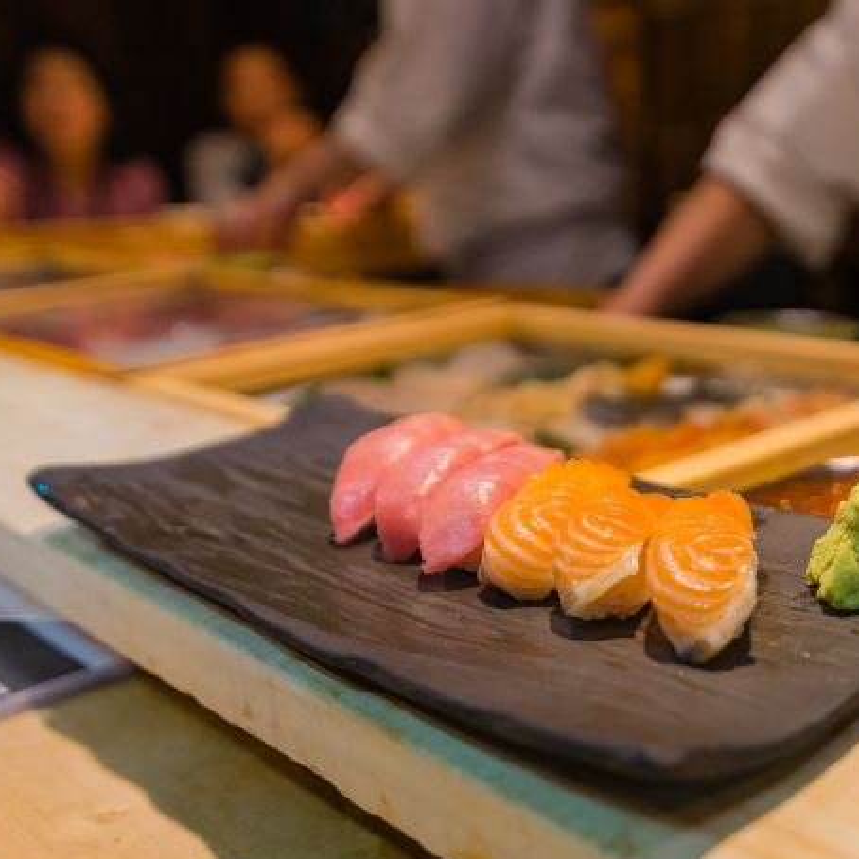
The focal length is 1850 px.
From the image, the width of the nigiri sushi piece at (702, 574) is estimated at 2.6 centimeters.
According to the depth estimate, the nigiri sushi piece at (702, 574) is 44.6 centimeters from the camera.
